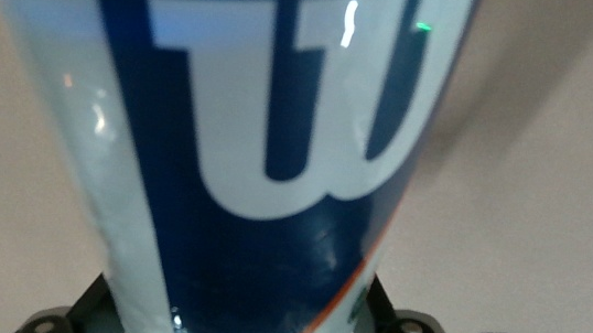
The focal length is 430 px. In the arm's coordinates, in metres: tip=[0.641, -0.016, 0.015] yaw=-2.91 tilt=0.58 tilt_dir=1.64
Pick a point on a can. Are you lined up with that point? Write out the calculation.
Can: at (239, 30)
Spot straight below the gripper: (247, 246)
Gap right in the picture ≈ 0.008 m
Gap up in the picture ≈ 0.111 m
Picture right, in the arm's axes = (cos(yaw), sin(yaw)) = (cos(-2.91), sin(-2.91)) = (-0.973, -0.230)
Picture up, in the arm's axes = (-sin(yaw), cos(yaw)) = (0.230, -0.973)
Move = gap right × picture right + gap up × picture up = 0.008 × (-0.973, -0.230) + 0.111 × (0.230, -0.973) = (0.018, -0.110) m
New position = tip + move = (0.641, -0.016) + (0.018, -0.110) = (0.659, -0.126) m
Length of the move = √(0.018² + (-0.110)²) = 0.111 m
Lined up (within 0.02 m)? 0.111 ≥ 0.02, so no
